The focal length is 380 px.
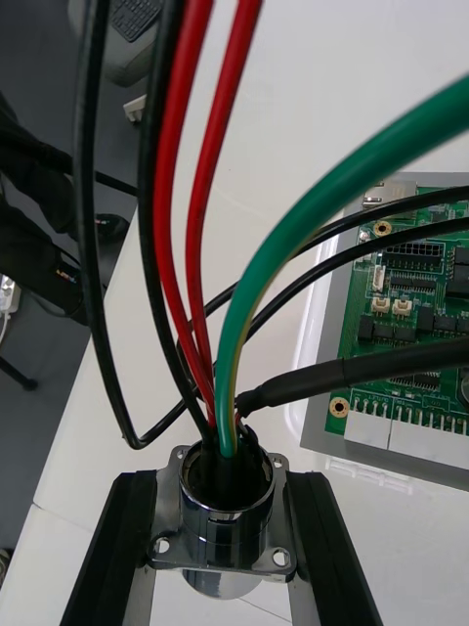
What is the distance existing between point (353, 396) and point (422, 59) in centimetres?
40.6

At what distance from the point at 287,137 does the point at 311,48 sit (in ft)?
0.436

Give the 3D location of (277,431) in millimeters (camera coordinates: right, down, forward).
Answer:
(39, 102, 324)

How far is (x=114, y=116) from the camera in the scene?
1.533m

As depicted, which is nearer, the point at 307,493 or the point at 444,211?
the point at 307,493

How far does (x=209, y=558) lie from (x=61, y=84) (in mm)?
2017

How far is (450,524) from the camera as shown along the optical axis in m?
0.267

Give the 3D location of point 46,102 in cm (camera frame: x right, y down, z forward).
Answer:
(-79.6, -90.2, 163.4)

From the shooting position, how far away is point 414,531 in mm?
272

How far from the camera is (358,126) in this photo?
1.321 ft

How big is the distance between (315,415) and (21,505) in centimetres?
114.0

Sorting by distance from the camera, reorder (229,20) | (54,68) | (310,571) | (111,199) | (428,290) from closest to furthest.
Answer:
(310,571)
(428,290)
(229,20)
(111,199)
(54,68)

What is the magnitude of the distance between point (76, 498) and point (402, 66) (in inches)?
21.76

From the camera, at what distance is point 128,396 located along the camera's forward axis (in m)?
0.377

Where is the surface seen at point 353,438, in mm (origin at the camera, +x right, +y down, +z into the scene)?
(55, 57, 171)

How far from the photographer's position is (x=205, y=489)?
3.75 inches

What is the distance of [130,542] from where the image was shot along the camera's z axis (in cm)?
8.2

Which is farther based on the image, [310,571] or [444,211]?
[444,211]

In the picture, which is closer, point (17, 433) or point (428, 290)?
point (428, 290)

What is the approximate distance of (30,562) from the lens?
1.143ft

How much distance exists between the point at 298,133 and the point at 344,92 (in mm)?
69

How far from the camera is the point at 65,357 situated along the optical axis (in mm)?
1094

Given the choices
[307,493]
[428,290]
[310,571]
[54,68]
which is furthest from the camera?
[54,68]
